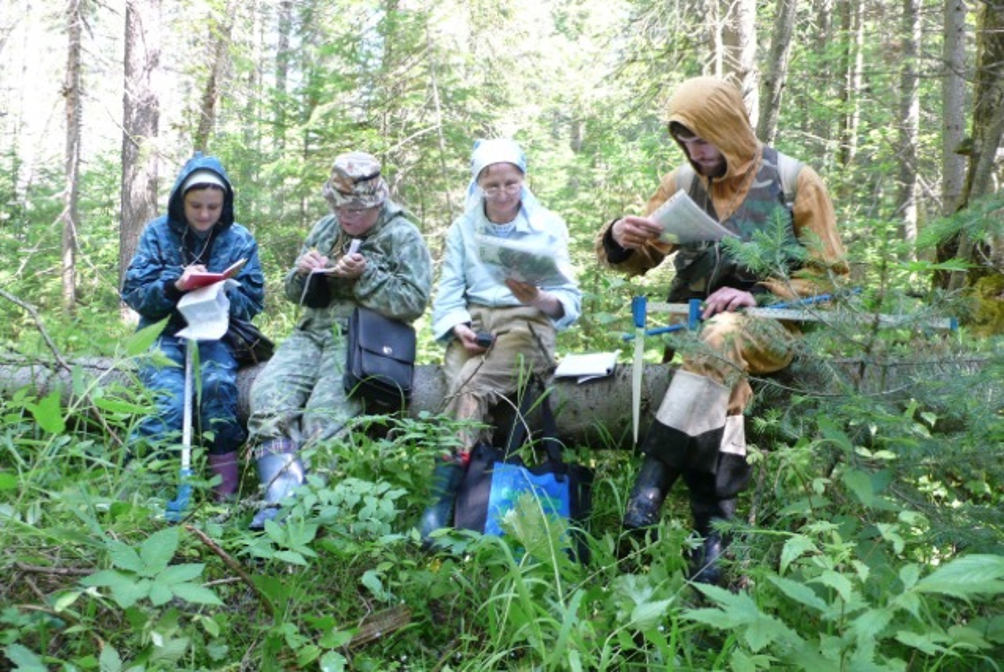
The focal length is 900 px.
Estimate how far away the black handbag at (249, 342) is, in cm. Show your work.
Edges: (229, 318), (270, 358)
Real size: about 29.5 cm
Size in the image = sqrt((270 - 229)^2 + (358 - 318)^2) = 57 px
Distance from the camera = focal length * real size / size in the image = 900 * 29.5 / 57 = 465.8 cm
